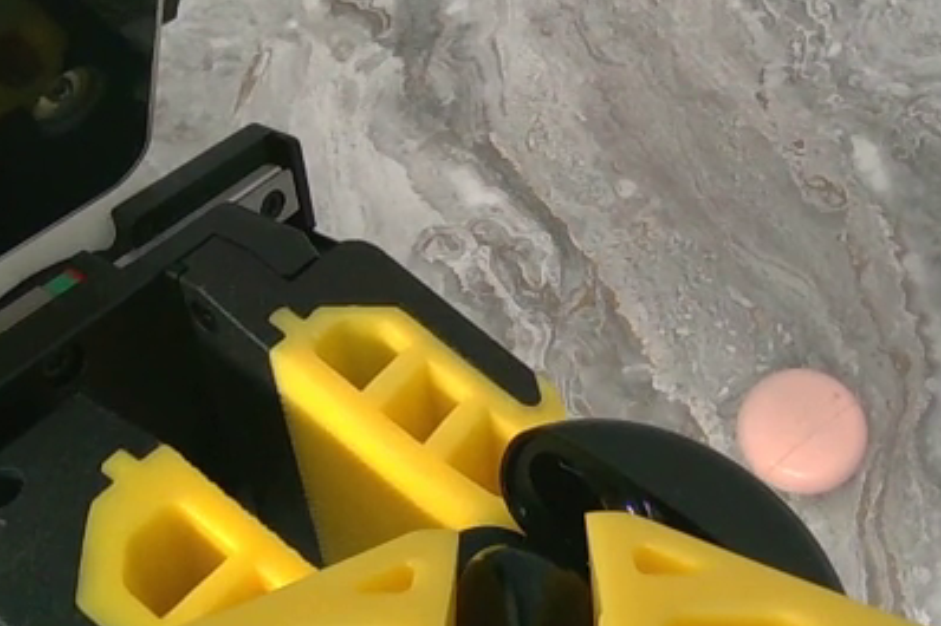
**Question:** Give your best guess for how wide the small pink disc is. Use cm.
**Answer:** ~4.9 cm

**Question:** In this picture, how far from the camera is the small pink disc, in cm?
**Answer:** ~35.7 cm

